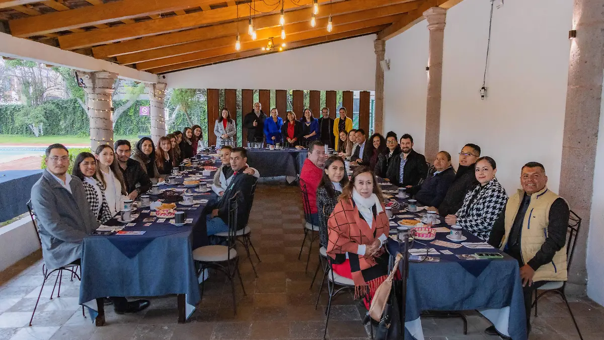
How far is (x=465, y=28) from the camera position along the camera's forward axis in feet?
22.7

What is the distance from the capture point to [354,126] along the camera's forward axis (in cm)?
1416

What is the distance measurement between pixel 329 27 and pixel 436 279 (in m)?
3.74

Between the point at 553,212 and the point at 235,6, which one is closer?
the point at 553,212

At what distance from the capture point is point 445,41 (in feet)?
25.6

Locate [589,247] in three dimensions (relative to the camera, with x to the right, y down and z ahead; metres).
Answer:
(2.66, 0.71, 3.93)

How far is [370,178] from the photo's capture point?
3.26 m

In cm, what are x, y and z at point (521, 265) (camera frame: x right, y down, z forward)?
(169, 73, 326)

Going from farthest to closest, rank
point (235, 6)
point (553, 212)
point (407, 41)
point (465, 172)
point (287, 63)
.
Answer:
1. point (287, 63)
2. point (407, 41)
3. point (235, 6)
4. point (465, 172)
5. point (553, 212)

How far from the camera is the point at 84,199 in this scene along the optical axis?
3.65m

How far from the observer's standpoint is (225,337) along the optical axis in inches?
126

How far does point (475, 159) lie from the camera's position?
4496 mm

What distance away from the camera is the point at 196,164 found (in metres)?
7.43

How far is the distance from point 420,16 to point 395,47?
2.46 meters

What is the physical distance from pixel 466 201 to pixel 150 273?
281cm

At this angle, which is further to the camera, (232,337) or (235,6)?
(235,6)

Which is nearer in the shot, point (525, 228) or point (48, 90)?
point (525, 228)

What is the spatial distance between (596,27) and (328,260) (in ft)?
10.2

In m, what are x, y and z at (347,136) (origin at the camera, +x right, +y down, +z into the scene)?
(0.99, -0.73, 9.32)

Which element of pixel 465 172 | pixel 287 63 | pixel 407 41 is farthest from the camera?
pixel 287 63

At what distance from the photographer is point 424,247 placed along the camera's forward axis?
3.01 m

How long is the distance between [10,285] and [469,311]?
4.29 metres

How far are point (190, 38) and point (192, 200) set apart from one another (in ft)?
15.3
